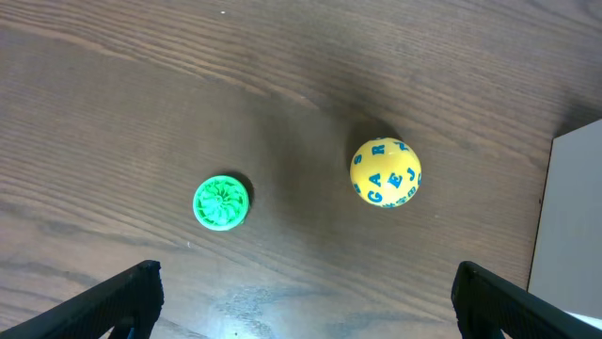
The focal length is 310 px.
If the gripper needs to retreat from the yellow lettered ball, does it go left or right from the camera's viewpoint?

left

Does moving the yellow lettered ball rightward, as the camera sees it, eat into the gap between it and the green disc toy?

no

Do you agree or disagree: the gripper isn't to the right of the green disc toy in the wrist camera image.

disagree

